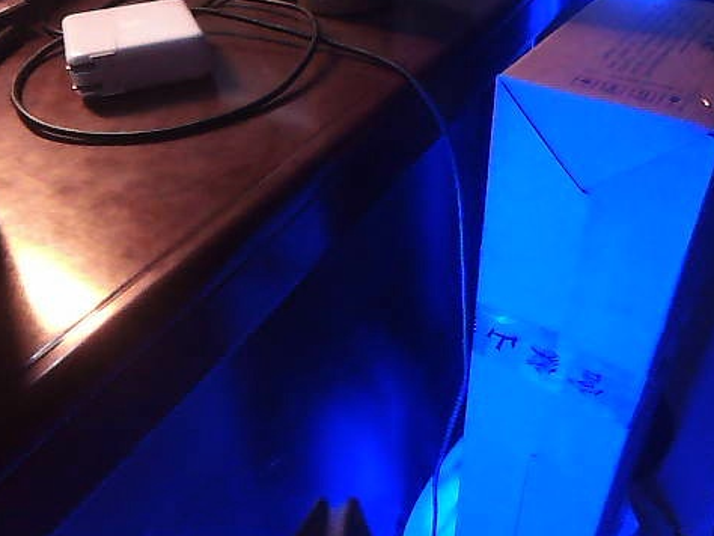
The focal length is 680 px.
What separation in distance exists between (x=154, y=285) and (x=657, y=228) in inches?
9.46

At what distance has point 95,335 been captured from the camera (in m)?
0.261

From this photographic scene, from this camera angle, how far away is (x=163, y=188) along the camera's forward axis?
33.3 centimetres

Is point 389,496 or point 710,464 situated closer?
point 389,496

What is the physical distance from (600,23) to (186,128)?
245mm

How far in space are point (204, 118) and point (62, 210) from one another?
9.8cm

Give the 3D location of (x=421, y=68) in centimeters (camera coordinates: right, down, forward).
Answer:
(4.0, -12.5, 42.5)

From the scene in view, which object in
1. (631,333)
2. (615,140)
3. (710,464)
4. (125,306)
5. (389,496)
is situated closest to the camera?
(125,306)

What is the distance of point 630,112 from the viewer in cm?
31.2

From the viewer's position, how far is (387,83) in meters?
0.411

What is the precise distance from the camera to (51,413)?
0.245 m

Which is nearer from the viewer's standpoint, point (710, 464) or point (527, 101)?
point (527, 101)

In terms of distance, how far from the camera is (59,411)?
0.247 meters

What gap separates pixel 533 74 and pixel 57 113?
265 mm

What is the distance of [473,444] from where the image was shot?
519 mm

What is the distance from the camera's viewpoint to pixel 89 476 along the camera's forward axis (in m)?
0.268

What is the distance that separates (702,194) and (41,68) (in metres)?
0.401

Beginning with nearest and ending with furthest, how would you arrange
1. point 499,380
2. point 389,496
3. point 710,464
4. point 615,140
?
point 615,140 < point 499,380 < point 389,496 < point 710,464

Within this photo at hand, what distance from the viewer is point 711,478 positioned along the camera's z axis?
3.219 feet

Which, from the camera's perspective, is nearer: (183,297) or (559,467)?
(183,297)

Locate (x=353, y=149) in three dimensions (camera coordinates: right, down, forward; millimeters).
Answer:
(-2, -64, 370)

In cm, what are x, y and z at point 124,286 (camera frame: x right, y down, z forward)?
(-9.2, 0.7, 27.9)

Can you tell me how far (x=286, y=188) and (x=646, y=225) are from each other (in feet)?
0.596
